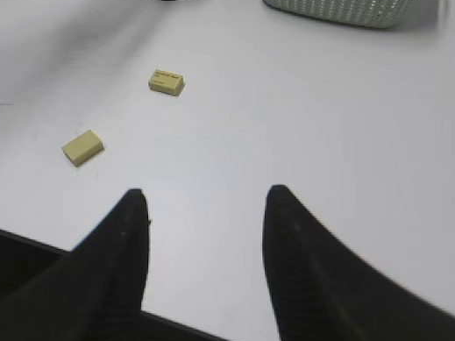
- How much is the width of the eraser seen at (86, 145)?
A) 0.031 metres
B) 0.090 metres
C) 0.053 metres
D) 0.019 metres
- A)
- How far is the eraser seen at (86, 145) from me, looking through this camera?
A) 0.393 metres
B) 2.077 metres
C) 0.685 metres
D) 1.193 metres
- A)
